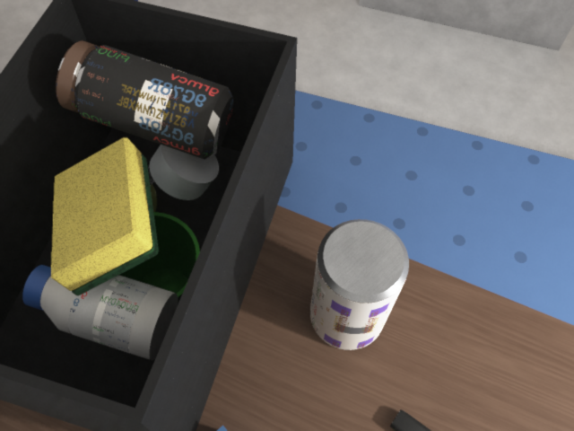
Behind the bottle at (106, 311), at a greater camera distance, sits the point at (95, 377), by 10.4cm.
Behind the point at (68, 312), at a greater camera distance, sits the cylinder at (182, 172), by 8.4cm.
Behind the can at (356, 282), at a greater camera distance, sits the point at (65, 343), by 9.8cm.
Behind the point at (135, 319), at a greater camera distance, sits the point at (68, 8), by 10.1cm.
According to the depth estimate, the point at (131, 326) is 38.8cm from the camera.
